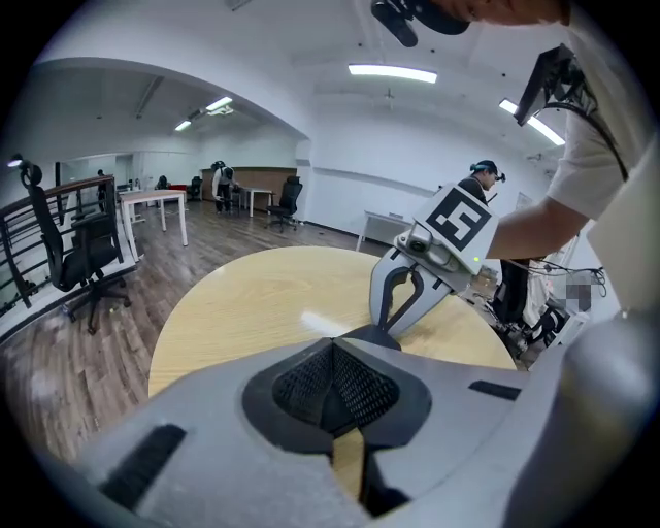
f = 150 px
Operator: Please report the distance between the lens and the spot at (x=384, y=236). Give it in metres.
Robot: about 3.57 m
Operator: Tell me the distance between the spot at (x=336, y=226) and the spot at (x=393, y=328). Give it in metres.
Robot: about 3.87 m
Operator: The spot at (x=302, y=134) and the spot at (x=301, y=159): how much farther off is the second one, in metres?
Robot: about 0.49 m
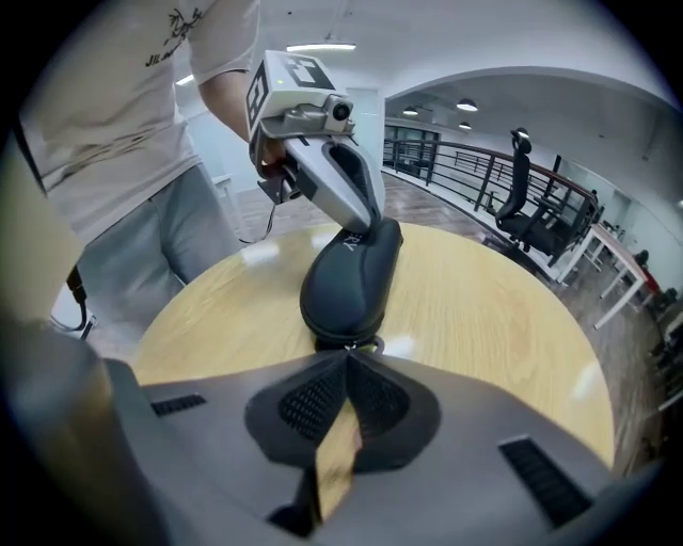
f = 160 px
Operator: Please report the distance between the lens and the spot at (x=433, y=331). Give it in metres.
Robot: about 0.14 m
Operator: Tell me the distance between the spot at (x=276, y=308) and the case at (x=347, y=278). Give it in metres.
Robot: about 0.09 m
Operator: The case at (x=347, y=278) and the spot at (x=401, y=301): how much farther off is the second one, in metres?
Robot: about 0.05 m
